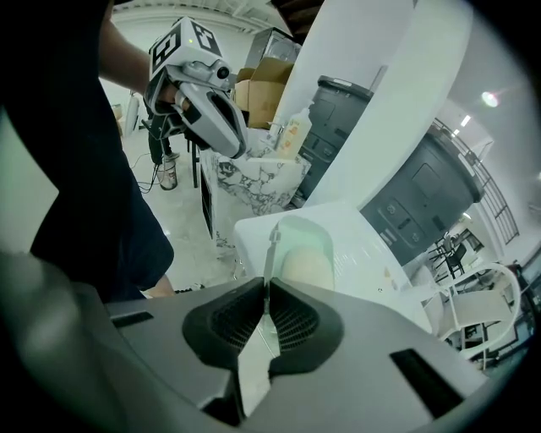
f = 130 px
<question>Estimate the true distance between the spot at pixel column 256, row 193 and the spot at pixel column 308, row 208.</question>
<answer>27.9 centimetres</answer>
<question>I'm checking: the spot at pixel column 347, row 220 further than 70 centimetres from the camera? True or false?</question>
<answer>false</answer>
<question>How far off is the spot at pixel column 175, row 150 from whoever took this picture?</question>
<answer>152.7 centimetres</answer>
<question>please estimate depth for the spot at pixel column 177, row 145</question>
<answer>163.0 centimetres</answer>
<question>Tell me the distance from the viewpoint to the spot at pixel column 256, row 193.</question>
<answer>56.5 centimetres</answer>
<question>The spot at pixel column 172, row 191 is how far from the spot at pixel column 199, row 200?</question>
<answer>33.5 centimetres</answer>
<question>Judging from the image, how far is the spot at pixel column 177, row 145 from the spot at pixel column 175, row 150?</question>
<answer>21.4 centimetres</answer>
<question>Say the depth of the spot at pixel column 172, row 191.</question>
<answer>113.1 centimetres</answer>
